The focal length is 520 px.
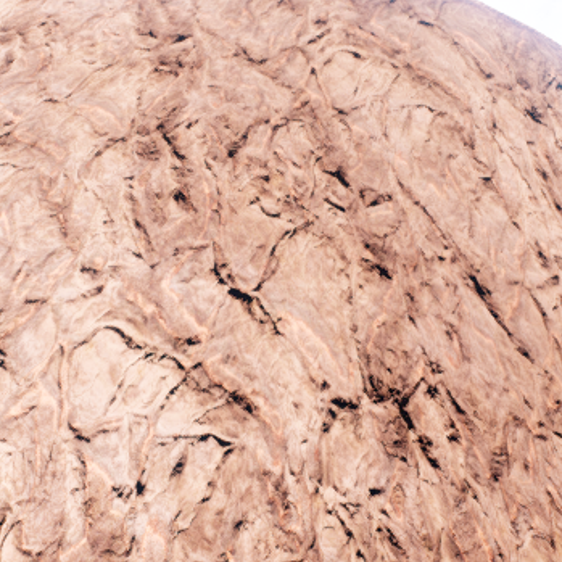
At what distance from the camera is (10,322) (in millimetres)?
3862

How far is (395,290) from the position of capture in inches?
186

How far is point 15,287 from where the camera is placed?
4061mm

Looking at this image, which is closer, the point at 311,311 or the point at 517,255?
the point at 311,311

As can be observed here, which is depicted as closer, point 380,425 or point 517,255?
point 380,425

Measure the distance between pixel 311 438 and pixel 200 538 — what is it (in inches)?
41.6

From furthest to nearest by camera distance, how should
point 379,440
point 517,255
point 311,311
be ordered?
point 517,255, point 311,311, point 379,440

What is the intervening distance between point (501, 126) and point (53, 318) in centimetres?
516

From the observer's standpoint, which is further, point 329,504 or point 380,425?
point 380,425

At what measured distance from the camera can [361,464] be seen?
12.6ft

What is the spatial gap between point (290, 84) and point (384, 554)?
15.8 ft

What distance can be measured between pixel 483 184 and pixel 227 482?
13.2ft

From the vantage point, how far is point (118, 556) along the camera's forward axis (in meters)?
3.09

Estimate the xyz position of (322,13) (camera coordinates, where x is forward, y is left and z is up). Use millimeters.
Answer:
(6653, -495, 3402)

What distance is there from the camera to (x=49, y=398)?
3.57m

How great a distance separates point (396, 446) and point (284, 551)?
116cm

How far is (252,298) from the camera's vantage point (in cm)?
440

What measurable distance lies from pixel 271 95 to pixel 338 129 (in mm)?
896

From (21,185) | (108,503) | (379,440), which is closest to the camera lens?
(108,503)

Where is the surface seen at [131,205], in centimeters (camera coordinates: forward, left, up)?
(479, 144, 72)

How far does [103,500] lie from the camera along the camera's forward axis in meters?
3.26

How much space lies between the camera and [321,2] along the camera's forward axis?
6.82 meters

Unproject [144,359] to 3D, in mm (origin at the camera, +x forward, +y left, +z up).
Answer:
(3913, 1079, -612)
